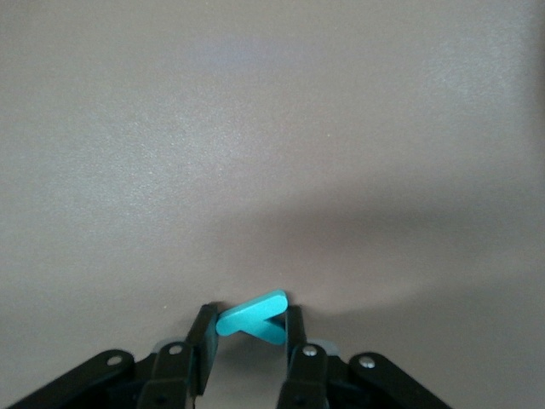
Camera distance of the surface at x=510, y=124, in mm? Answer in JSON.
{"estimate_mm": 148}
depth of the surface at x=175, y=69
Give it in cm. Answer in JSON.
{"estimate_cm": 16}
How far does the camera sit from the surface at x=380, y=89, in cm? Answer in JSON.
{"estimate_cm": 15}
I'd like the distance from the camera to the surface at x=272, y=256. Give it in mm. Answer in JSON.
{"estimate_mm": 157}
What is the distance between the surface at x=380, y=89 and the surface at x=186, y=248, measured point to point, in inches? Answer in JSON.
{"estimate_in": 5}
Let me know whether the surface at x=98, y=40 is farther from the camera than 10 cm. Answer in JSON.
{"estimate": true}
